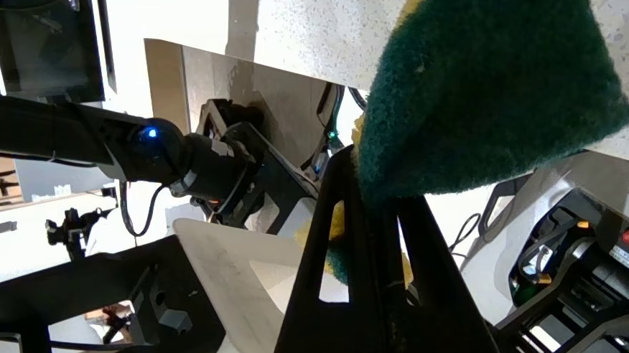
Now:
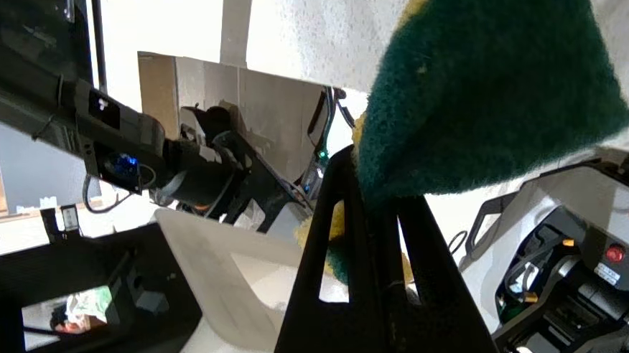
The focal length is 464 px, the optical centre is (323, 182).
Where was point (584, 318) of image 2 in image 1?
[598, 299]
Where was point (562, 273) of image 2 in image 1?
[576, 255]
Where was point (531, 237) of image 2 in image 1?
[545, 219]
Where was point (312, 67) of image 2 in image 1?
[324, 65]
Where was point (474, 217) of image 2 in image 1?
[487, 199]
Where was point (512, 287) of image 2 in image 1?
[525, 269]
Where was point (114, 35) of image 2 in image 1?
[120, 22]
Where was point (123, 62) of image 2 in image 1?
[130, 50]
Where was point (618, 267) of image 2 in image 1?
out of view
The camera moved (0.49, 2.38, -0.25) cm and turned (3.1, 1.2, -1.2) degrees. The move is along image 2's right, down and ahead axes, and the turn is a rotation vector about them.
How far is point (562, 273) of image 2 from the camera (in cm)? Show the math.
In image 1: (576, 255)
Lens distortion: small
Without the rotation = (576, 255) rotated by (-3.1, -1.2, 1.2) degrees = (564, 285)
Disparity in y = 285 - 273 = 12 px
Pixels from centre = 285 - 182 = 103 px
Depth = (focal length · move down - pixels from centre · move ahead) / disparity = (464 · 2.38 - 103 · (-0.25)) / 12 = (1104.32 - (-25.75)) / 12 = 1130.07 / 12 = 94.2 cm
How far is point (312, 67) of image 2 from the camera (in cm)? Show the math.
In image 1: (324, 65)
Lens distortion: small
Without the rotation = (324, 65) rotated by (-3.1, -1.2, 1.2) degrees = (316, 91)
Disparity in y = 91 - 67 = 24 px
Pixels from centre = 91 - 182 = -91 px
Depth = (focal length · move down - pixels from centre · move ahead) / disparity = (464 · 2.38 - (-91) · (-0.25)) / 24 = (1104.32 - 22.75) / 24 = 1081.57 / 24 = 45.1 cm
